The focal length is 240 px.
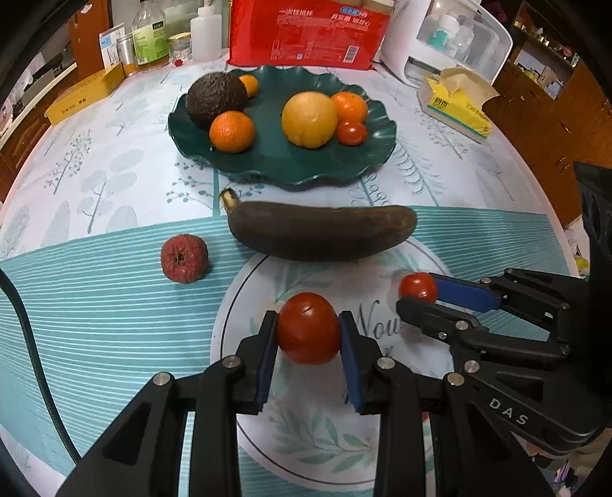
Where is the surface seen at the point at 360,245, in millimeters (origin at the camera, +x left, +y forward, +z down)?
(-35, 145, -9)

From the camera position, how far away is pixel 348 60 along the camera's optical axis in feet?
1.06

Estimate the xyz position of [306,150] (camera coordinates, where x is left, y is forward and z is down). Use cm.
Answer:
(-0.2, 20.2, -10.1)

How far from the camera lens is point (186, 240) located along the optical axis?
0.413ft

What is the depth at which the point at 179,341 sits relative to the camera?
0.13 metres

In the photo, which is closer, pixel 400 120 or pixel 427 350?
pixel 427 350

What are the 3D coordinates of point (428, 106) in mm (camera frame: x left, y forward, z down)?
(-207, 292, -257)

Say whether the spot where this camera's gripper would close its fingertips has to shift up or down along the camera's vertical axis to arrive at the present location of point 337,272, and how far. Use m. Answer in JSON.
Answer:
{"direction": "up", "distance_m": 0.026}

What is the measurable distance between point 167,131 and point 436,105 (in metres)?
0.40

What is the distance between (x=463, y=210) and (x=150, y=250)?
0.994ft

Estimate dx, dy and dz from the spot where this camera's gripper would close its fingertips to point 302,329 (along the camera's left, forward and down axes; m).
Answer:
(0.001, -0.027, -0.003)

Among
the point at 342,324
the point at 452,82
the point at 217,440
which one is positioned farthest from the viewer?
the point at 452,82

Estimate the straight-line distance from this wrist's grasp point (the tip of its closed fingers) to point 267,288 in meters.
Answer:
0.04

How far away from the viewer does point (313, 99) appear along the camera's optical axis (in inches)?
6.57

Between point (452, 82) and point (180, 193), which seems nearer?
point (180, 193)

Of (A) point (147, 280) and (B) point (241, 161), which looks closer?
(A) point (147, 280)

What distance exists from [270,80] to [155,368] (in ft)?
1.12

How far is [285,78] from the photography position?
0.831ft

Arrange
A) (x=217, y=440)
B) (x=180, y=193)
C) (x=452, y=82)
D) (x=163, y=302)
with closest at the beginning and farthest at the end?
(x=217, y=440)
(x=163, y=302)
(x=180, y=193)
(x=452, y=82)

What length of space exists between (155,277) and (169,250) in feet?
0.11

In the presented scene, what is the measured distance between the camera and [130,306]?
12.7cm

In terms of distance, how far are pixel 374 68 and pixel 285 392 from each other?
58.6 centimetres

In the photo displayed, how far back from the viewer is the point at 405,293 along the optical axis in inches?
5.56

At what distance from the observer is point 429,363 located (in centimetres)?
14.2

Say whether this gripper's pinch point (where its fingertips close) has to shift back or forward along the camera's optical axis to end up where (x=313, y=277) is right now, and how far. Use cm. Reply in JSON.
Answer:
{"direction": "forward", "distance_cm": 2.7}

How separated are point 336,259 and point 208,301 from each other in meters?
0.09

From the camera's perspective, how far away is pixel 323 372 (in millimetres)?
133
